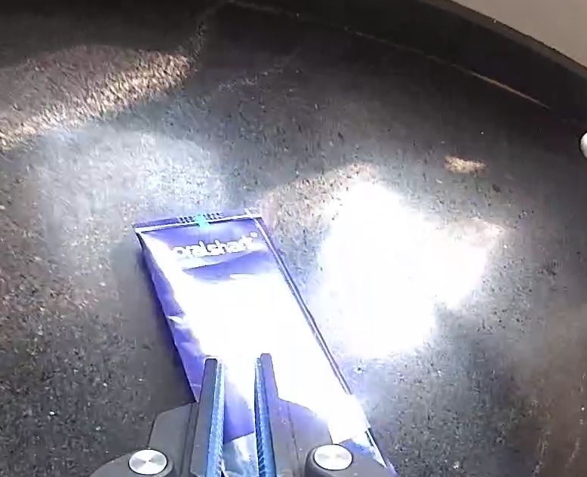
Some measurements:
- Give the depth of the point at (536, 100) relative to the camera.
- The point at (536, 100) is at a depth of 30.8 cm.
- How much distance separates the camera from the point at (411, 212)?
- In this image, the depth of the point at (411, 212) is roughly 21.7 cm.
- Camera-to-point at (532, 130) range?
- The point at (532, 130) sits 28.8 cm from the camera.
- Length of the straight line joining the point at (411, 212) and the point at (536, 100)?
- The actual distance between the point at (411, 212) and the point at (536, 100) is close to 18.4 cm.
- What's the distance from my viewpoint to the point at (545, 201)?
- The photo places the point at (545, 201) at a depth of 25.2 cm.
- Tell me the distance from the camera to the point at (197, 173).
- In this image, the depth of the point at (197, 173) is roughly 19.9 cm.
